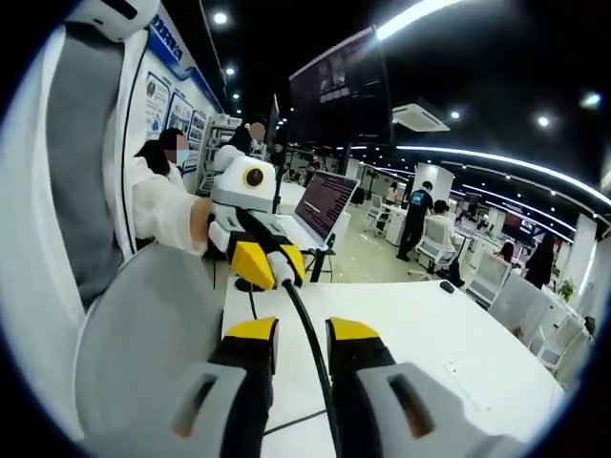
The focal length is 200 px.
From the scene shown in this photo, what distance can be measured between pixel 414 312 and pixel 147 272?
81.2cm

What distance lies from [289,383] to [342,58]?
876 millimetres

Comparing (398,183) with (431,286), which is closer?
(431,286)

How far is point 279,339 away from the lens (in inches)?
17.12

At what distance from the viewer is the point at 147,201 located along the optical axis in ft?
0.821

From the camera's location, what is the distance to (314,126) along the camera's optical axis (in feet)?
2.449

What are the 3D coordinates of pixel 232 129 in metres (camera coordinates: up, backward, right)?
(2.430, -4.193, -1.745)

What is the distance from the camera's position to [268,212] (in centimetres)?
26.7

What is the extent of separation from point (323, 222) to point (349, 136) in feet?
1.004

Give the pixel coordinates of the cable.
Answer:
(297,305)

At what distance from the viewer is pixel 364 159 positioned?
224.67 inches

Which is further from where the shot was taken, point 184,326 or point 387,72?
point 387,72

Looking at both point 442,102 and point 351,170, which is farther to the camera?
point 351,170

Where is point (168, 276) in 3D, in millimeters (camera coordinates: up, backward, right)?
(-84, -299, -249)

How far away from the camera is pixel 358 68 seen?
0.422 meters

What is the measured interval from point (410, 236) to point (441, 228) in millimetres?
1138

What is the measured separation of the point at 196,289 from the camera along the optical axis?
15.20 inches

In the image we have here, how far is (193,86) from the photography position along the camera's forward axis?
7.405 ft
